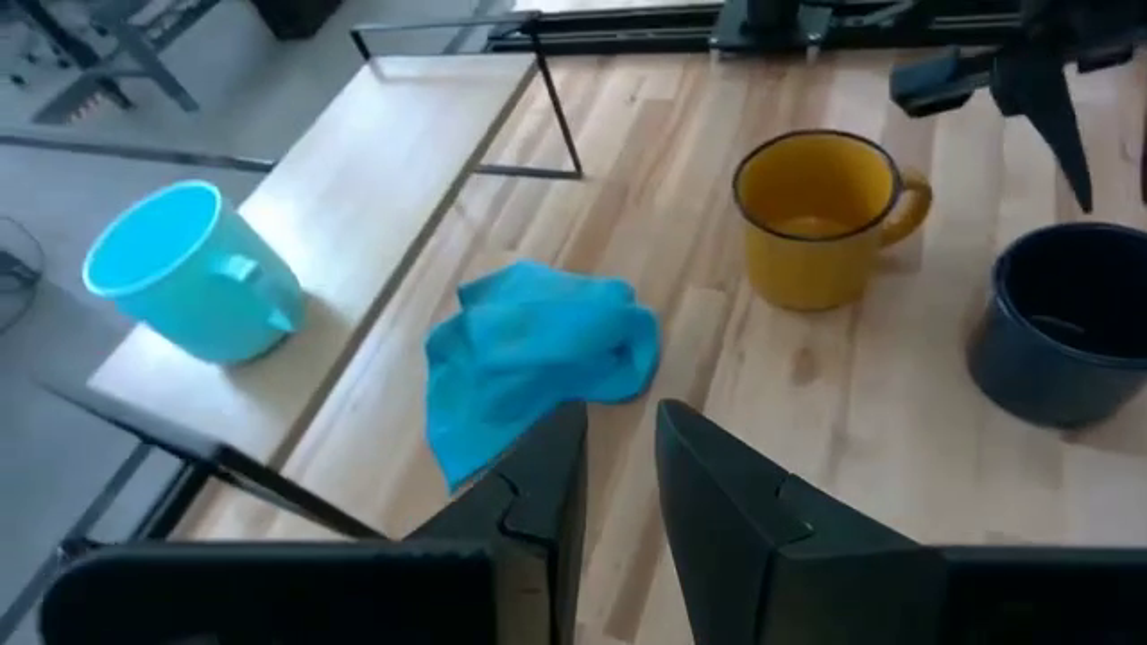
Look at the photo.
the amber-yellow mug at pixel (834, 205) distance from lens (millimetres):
465
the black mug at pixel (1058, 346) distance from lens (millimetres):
313
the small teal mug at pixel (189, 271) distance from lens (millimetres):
309
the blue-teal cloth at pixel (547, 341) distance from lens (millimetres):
453
